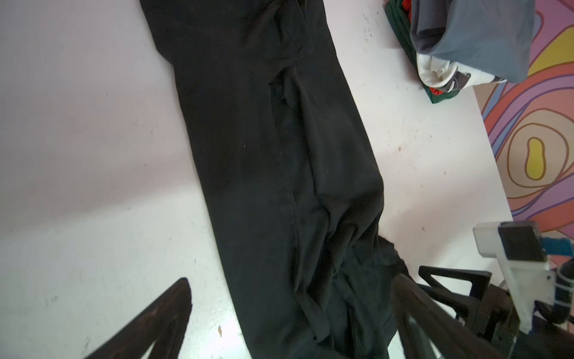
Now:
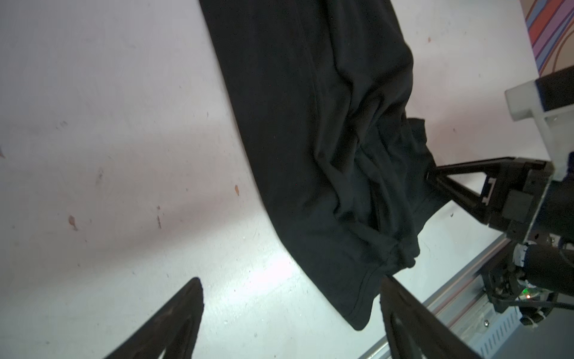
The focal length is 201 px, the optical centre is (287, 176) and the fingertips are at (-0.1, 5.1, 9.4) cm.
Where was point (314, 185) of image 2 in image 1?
[293, 318]
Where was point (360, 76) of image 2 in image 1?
[337, 203]
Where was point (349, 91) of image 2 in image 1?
[327, 218]
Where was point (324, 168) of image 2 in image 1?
[302, 304]
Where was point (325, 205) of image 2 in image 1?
[302, 341]
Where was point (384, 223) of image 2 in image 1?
[359, 343]
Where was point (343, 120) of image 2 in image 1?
[321, 246]
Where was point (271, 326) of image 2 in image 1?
out of view
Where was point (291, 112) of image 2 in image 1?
[273, 248]
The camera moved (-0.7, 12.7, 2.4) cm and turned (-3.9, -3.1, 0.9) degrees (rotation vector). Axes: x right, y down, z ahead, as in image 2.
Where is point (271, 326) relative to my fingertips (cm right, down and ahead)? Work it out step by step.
Match in image 1: out of view, so can't triangulate
Estimated depth ≈ 19.6 cm
Right of the camera ≈ -1.6 cm
Down from the camera ≈ 13.7 cm
Offset = (right, down, depth) - fingertips = (-1.6, 13.7, 19.6) - (-0.1, 5.1, 9.4) = (-1.5, 8.6, 10.2) cm
Between the fingers? no
